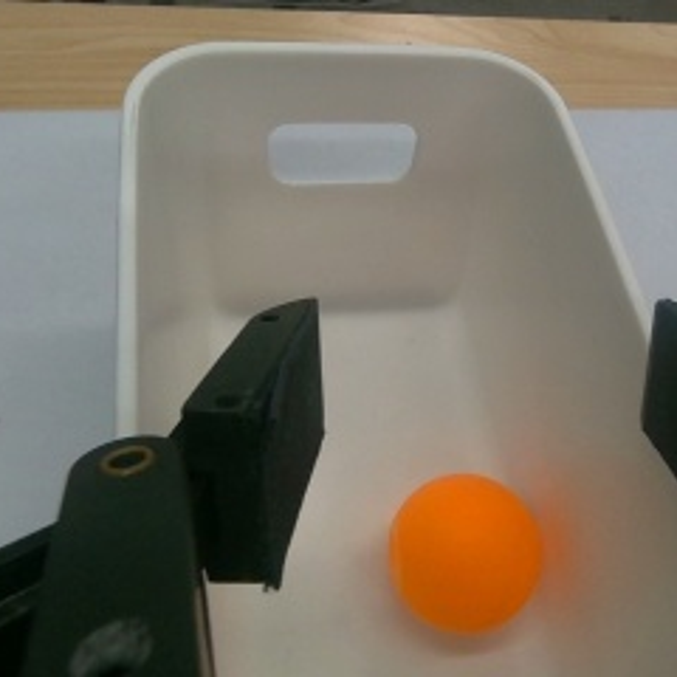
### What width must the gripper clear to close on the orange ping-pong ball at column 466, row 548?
approx. 41 mm

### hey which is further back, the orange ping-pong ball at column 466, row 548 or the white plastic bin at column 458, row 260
the white plastic bin

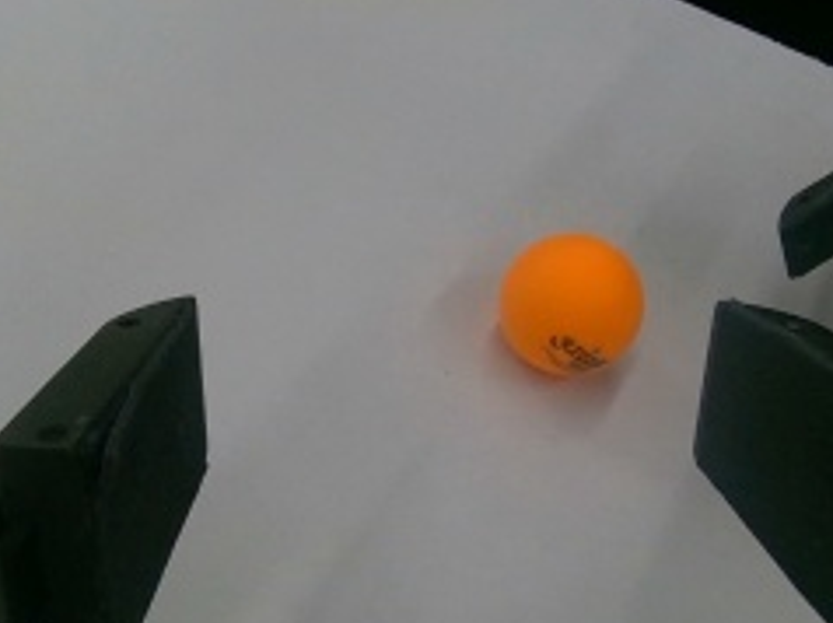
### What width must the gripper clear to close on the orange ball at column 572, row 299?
approx. 37 mm

